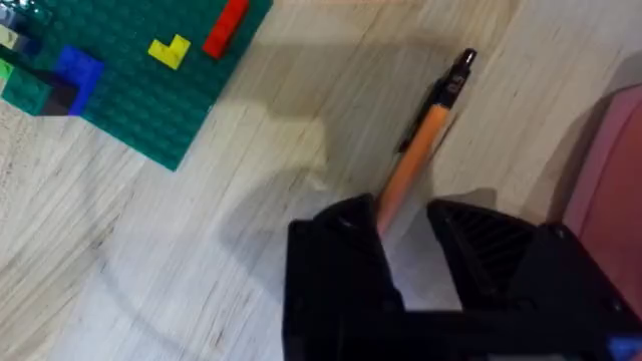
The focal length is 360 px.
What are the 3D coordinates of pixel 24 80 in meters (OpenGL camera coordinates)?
(-0.129, 0.046, -0.161)

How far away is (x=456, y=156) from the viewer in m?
0.20

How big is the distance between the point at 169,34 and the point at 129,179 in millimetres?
81

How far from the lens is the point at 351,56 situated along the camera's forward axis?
0.646 feet

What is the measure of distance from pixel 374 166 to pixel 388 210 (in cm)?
2.5

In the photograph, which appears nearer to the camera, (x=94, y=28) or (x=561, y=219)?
(x=94, y=28)

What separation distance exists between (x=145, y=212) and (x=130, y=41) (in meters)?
0.09

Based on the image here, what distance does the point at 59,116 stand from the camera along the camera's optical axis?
197 millimetres

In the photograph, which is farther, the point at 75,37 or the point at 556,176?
the point at 556,176

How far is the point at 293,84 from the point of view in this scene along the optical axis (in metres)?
0.20

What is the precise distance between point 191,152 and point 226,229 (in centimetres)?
4.7

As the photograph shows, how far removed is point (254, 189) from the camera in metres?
0.20

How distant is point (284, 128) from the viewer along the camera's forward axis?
20.1 centimetres

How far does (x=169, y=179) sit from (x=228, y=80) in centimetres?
6.4

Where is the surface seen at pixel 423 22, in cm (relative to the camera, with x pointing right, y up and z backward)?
(5.7, 8.7, -19.6)

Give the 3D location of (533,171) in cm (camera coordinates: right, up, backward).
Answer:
(12.2, 0.7, -20.8)

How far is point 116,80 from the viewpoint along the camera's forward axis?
19.2 cm

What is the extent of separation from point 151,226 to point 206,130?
0.06m

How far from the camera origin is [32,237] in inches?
8.05

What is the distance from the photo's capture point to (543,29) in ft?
0.65

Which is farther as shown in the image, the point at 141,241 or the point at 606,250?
the point at 141,241
